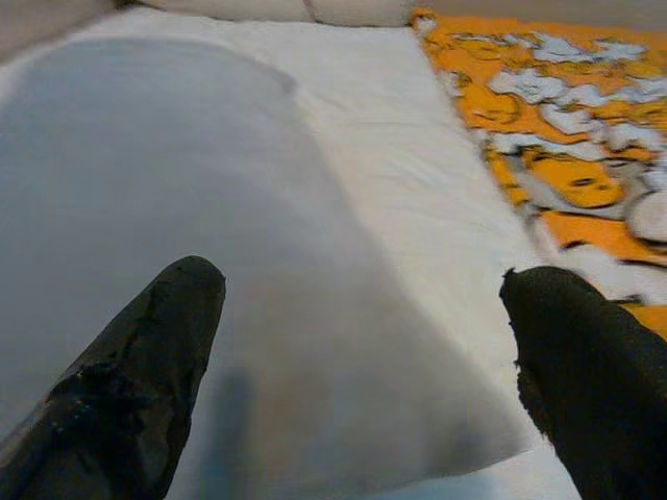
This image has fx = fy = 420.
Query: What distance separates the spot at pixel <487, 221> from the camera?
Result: 43.7 cm.
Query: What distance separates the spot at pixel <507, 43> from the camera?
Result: 92.0 cm.
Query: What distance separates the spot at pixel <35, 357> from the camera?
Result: 13.8 cm.
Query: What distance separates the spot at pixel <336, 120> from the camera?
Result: 59.6 cm.
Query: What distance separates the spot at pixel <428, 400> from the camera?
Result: 17.2 cm.
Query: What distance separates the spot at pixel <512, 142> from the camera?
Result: 55.6 cm.
